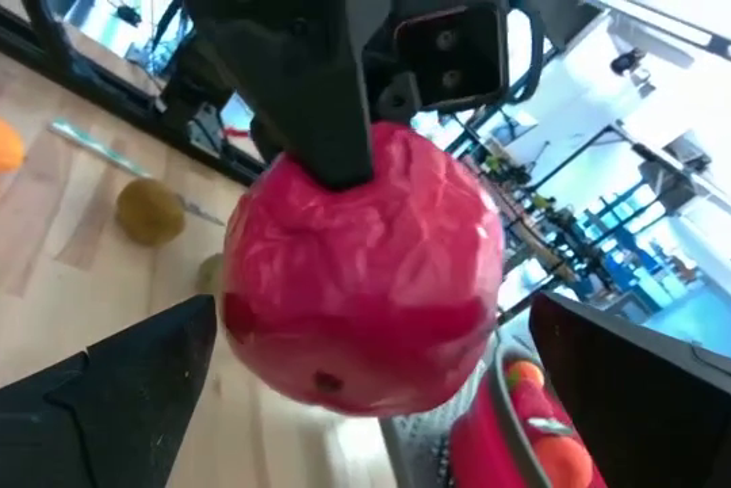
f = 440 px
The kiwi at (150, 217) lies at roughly 0.446 metres from the camera.
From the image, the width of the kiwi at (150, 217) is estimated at 0.070 metres.
